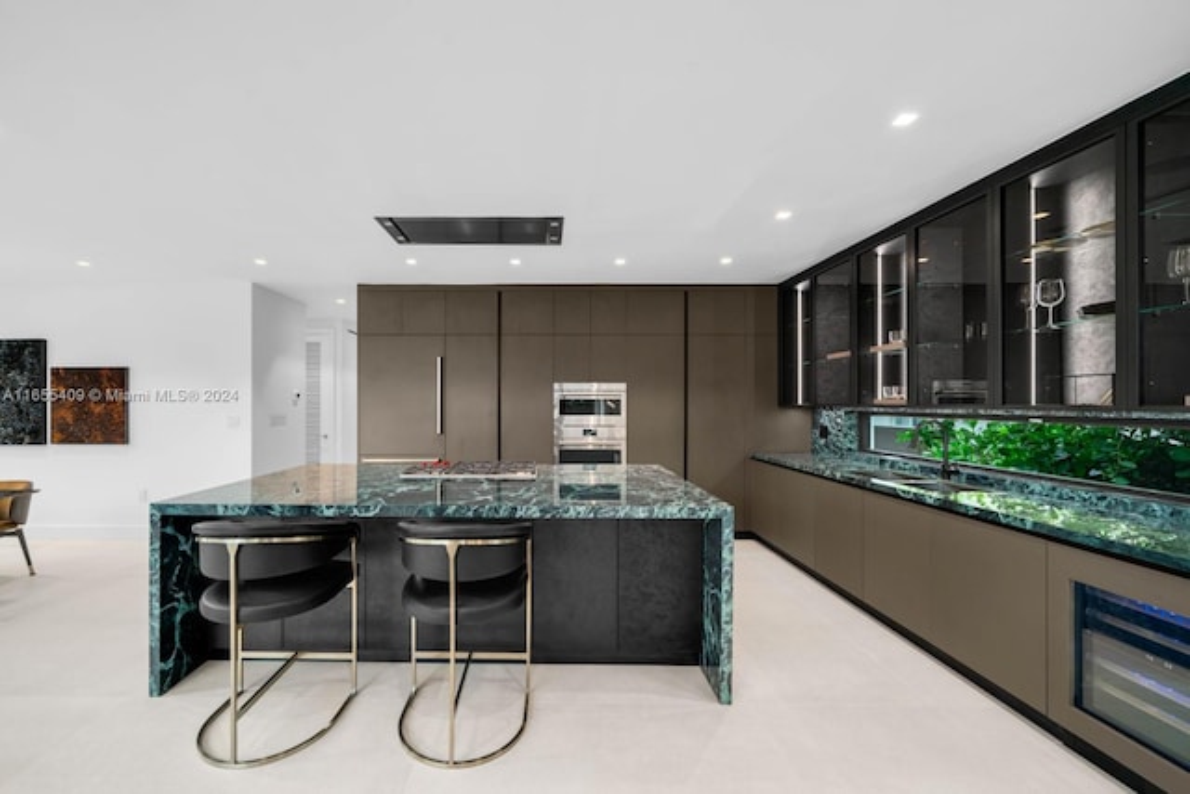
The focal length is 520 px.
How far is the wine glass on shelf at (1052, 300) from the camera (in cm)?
245.4
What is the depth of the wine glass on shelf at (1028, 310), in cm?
256.1
